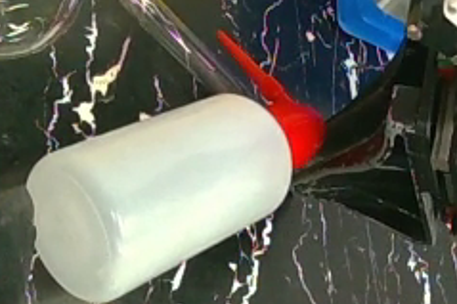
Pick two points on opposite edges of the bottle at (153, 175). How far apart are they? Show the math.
True span ≈ 5.8 cm
Edges: (132, 122), (187, 259)
Apparent span = √((187 - 132)² + (259 - 122)²) = 148 px
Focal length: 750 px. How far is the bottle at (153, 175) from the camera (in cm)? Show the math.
Depth = focal length · true span / apparent span = 750 · 5.8 / 148 = 29.4 cm
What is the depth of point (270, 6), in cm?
42.6
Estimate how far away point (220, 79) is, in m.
0.383
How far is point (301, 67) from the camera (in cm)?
43.1
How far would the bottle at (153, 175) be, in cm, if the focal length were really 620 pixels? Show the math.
Depth = focal length · true span / apparent span = 620 · 5.8 / 148 = 24.3 cm
